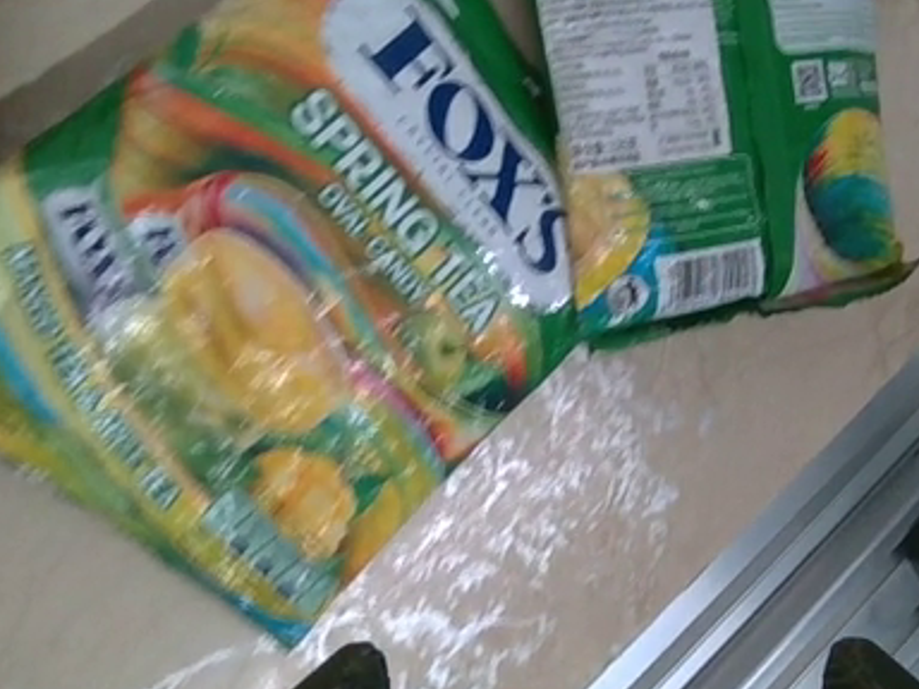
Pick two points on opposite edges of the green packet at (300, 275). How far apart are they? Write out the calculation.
Real size ≈ 15.8 cm
Edge pixels: (42, 475), (537, 94)
Size in pixels = sqrt((537 - 42)^2 + (475 - 94)^2) = 625 px
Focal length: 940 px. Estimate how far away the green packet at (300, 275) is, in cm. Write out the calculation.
Distance = focal length * real size / size in pixels = 940 * 15.8 / 625 = 23.8 cm
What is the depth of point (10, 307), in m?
0.20
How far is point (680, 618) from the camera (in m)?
0.32
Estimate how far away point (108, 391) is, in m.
0.21
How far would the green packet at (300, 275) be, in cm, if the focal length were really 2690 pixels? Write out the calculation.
Distance = focal length * real size / size in pixels = 2690 * 15.8 / 625 = 68.0 cm
